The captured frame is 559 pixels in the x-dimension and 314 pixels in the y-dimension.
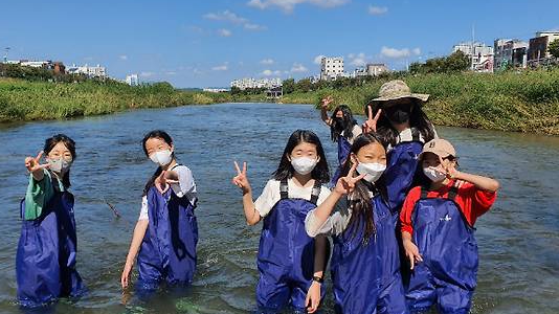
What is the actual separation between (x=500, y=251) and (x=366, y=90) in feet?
122

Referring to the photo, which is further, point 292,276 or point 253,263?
point 253,263

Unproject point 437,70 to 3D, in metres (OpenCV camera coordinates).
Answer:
(18.22, -9.99, 59.58)

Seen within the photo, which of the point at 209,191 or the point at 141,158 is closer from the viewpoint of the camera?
the point at 209,191

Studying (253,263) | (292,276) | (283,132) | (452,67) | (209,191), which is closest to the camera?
(292,276)

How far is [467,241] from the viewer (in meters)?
3.53

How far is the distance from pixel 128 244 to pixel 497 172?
8942 millimetres

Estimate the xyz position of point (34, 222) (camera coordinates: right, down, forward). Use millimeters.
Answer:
(-1774, 473, 3648)

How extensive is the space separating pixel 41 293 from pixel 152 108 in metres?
49.3

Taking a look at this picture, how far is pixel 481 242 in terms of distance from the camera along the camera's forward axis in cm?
646

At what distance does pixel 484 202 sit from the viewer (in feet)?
11.4

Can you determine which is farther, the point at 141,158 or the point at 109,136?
the point at 109,136

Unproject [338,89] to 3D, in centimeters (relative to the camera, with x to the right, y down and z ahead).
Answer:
(813, -929, 7055)

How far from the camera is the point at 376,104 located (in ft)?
12.9

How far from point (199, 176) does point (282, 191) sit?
8324 millimetres

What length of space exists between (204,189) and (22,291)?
6159 millimetres

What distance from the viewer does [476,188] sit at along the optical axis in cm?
347

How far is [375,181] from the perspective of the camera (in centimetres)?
334

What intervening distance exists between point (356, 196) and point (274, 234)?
672 mm

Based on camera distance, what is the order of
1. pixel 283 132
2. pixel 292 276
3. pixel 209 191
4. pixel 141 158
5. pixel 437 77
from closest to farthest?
pixel 292 276 < pixel 209 191 < pixel 141 158 < pixel 283 132 < pixel 437 77

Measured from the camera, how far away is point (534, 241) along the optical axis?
647cm

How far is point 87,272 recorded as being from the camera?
525 centimetres

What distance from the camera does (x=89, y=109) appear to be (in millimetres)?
33508
